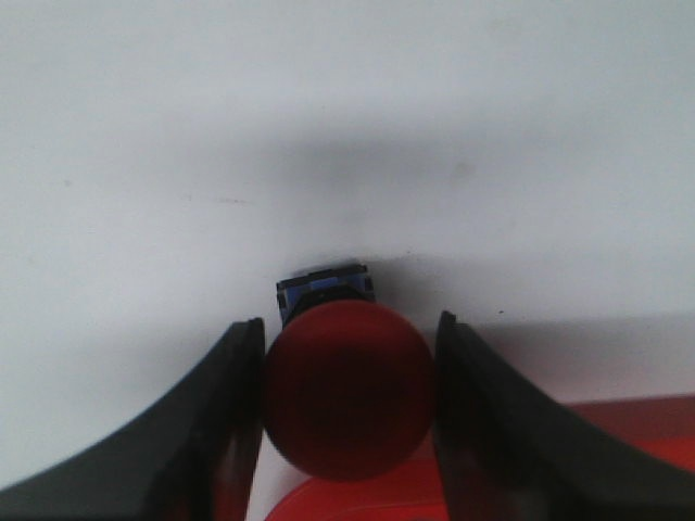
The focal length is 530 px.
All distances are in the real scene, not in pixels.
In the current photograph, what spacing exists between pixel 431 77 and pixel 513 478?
5.91 inches

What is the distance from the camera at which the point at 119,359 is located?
0.613ft

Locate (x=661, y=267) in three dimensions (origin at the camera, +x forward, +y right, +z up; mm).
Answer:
(201, 117, -12)

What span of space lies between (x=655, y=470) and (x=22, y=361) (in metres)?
0.192

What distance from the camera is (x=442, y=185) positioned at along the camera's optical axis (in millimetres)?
195

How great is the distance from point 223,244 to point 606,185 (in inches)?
5.62

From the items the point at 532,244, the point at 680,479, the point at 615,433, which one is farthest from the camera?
the point at 532,244

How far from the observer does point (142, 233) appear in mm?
187

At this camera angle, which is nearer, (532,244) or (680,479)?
(680,479)

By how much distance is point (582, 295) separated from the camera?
19.8 centimetres

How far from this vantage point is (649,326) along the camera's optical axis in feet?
0.653

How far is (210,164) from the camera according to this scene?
188mm

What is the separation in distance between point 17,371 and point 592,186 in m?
0.215

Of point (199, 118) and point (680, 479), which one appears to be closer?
point (680, 479)

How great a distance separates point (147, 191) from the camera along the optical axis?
0.187m

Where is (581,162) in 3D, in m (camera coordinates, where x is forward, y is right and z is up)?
(0.199, 0.087, 0.028)

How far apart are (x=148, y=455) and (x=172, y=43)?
15.5cm

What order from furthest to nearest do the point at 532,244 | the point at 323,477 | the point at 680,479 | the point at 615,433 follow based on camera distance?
the point at 532,244 > the point at 615,433 > the point at 323,477 > the point at 680,479

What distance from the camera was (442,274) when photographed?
0.196 meters

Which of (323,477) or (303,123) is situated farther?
(303,123)

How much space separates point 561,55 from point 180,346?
17.4 cm

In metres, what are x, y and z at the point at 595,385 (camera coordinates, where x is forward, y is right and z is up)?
(0.196, 0.090, -0.055)

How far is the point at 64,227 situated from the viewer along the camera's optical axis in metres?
0.185
